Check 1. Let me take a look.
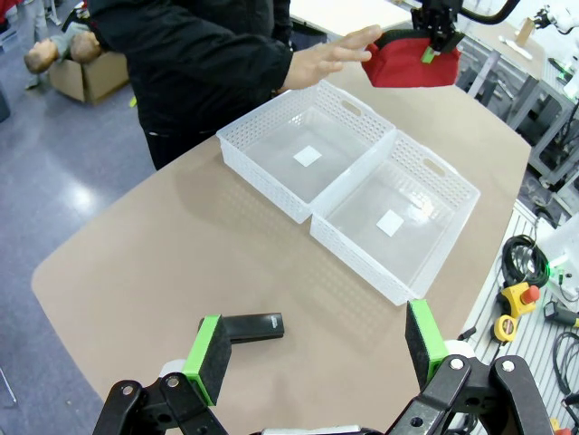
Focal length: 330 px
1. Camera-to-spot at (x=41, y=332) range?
118.2 cm
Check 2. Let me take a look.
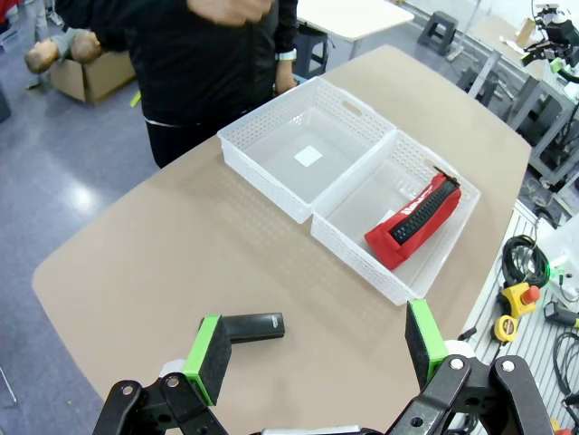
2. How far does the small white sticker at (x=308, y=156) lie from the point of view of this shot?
64.5 cm
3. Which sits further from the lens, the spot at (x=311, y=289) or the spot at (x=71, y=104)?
The spot at (x=71, y=104)
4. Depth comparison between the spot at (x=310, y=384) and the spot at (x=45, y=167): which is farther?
The spot at (x=45, y=167)
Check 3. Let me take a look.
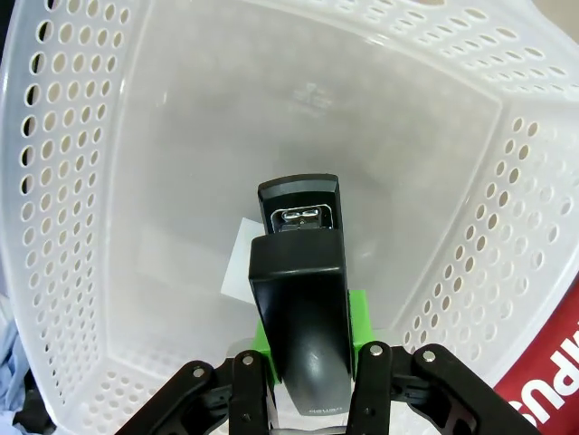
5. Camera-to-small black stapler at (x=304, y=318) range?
9.8 cm
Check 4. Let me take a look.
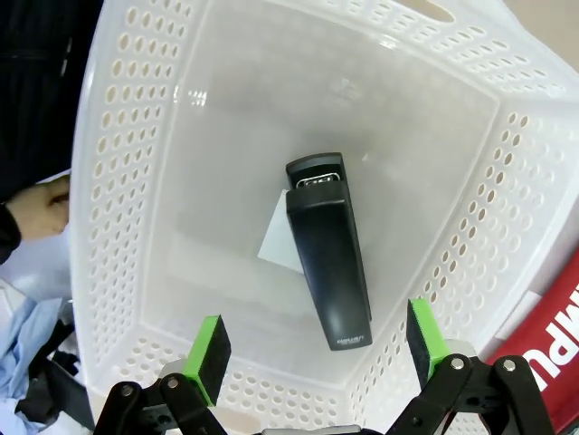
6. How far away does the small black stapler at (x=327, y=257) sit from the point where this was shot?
15.6 cm
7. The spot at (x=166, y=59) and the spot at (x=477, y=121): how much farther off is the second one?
2.4 cm
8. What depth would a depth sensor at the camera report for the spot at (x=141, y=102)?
14.4 cm
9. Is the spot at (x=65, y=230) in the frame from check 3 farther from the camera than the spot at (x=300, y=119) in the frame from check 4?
Nope
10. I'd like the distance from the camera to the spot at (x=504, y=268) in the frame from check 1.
74.8 cm
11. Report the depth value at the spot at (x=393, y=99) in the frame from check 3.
13.8 cm
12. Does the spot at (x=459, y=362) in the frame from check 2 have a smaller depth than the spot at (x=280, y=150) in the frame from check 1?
Yep
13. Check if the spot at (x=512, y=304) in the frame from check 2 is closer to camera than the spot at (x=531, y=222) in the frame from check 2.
Yep
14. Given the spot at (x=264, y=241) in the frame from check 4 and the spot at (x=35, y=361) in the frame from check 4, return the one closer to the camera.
The spot at (x=264, y=241) in the frame from check 4
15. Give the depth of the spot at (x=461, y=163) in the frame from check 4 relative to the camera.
18.0 cm
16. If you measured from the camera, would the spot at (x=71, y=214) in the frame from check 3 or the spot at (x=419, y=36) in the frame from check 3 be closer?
The spot at (x=419, y=36) in the frame from check 3
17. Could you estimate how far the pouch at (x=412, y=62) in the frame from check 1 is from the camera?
51.7 cm
